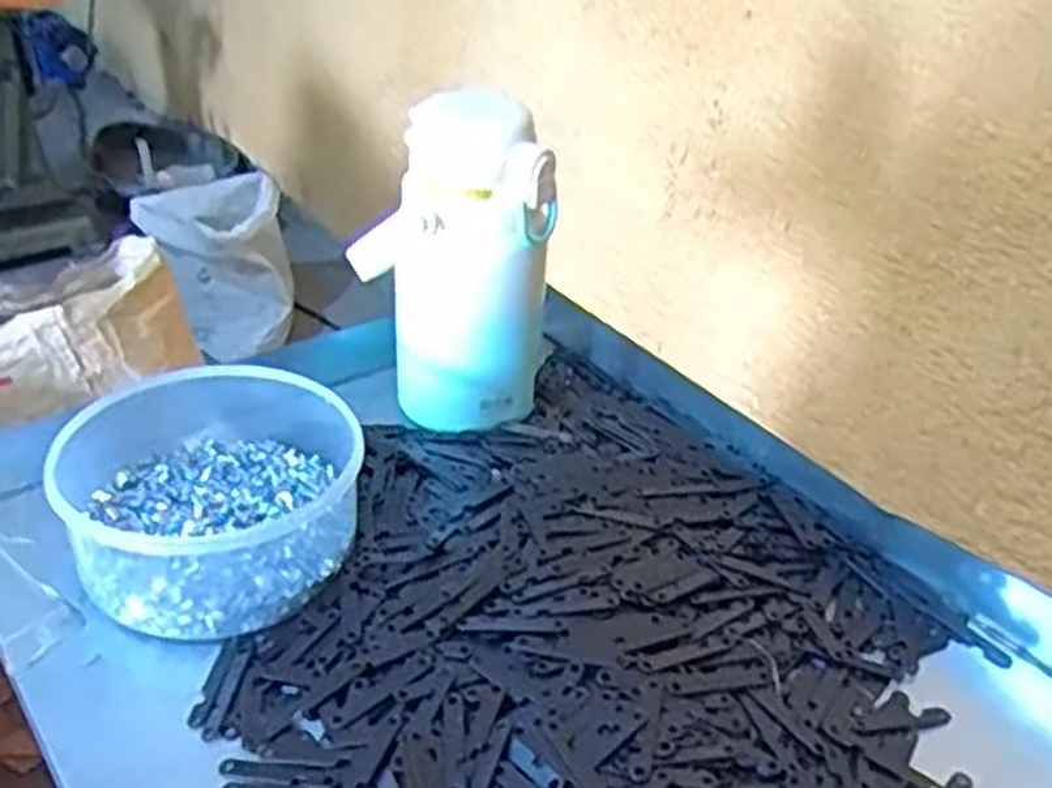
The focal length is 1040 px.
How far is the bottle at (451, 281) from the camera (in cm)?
62.4
